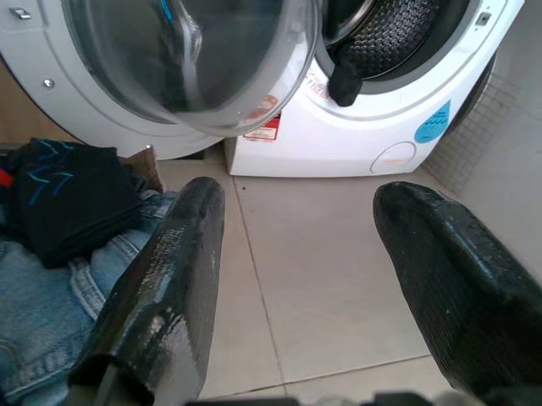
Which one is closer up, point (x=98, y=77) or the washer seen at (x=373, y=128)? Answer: Point (x=98, y=77).
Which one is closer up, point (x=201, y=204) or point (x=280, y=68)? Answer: Point (x=201, y=204).
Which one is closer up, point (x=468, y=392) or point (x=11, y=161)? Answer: Point (x=468, y=392).
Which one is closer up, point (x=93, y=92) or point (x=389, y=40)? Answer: Point (x=93, y=92).
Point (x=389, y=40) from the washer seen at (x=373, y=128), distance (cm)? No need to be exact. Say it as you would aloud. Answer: Nineteen centimetres.
